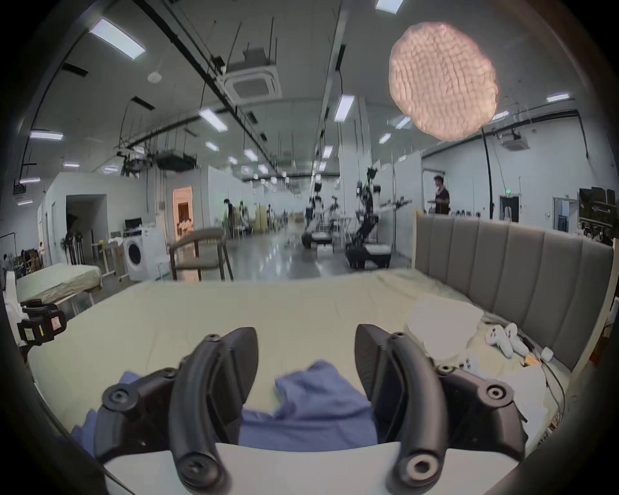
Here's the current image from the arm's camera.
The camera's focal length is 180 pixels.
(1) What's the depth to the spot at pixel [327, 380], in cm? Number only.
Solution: 36.2
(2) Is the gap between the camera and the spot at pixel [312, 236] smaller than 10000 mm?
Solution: yes
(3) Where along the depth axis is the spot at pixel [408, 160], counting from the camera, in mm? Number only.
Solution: 2555
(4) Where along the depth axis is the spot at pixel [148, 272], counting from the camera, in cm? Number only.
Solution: 209.4
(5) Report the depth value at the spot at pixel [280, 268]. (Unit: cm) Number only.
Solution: 304.4
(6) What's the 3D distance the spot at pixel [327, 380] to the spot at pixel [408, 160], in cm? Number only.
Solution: 325.2
